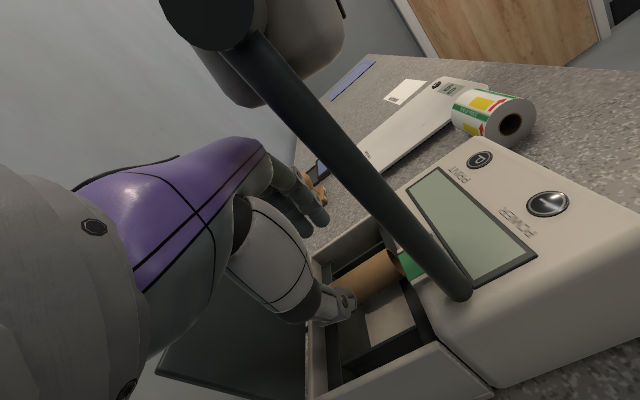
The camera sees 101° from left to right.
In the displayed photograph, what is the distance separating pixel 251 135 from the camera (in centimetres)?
80.4

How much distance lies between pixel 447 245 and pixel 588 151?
0.617ft

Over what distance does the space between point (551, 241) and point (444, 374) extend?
3.61 inches

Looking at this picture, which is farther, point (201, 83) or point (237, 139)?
point (201, 83)

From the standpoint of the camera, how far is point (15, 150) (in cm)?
26.8

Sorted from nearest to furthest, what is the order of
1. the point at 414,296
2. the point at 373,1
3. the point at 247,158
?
the point at 247,158 < the point at 414,296 < the point at 373,1

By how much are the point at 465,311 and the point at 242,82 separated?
0.148 m

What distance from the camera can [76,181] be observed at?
0.975ft

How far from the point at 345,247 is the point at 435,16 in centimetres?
177.0

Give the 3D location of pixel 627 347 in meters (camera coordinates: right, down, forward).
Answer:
(0.170, 0.081, 0.146)

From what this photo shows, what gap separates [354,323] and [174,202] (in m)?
0.217

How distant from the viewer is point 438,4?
1482 mm

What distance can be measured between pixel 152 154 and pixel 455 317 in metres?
0.459

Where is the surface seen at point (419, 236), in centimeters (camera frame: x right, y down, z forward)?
(4.3, 1.6, 11.5)

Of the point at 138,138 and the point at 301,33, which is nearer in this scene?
the point at 301,33

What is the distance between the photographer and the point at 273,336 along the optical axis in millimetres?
190

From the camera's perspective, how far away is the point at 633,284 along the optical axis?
0.386 ft

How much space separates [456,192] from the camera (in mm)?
188

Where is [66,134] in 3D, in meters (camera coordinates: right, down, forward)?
(-0.310, -0.080, 0.323)

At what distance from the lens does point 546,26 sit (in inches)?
61.19

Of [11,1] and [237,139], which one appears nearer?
[237,139]

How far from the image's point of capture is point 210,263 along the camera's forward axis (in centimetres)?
6.9

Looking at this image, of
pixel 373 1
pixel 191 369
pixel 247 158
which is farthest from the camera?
pixel 373 1
